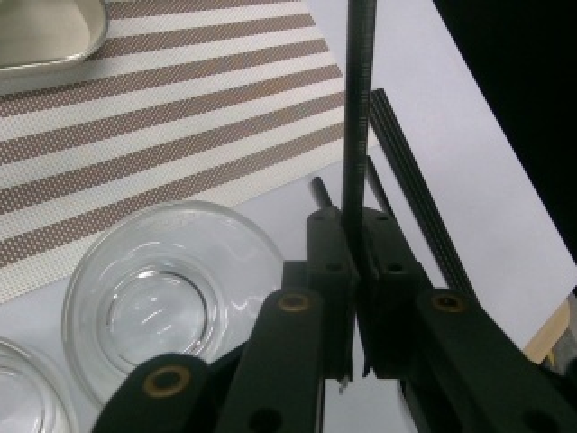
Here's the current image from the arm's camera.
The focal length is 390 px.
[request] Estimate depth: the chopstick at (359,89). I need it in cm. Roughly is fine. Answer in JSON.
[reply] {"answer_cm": 9}
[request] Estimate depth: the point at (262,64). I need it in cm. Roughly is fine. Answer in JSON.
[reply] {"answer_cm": 27}
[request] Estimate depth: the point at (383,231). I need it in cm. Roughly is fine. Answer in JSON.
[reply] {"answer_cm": 10}
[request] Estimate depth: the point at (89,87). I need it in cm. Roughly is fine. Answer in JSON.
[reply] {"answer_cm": 22}
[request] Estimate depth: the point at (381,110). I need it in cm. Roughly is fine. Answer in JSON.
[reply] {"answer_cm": 31}
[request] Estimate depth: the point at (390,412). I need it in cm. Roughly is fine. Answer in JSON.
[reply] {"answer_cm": 24}
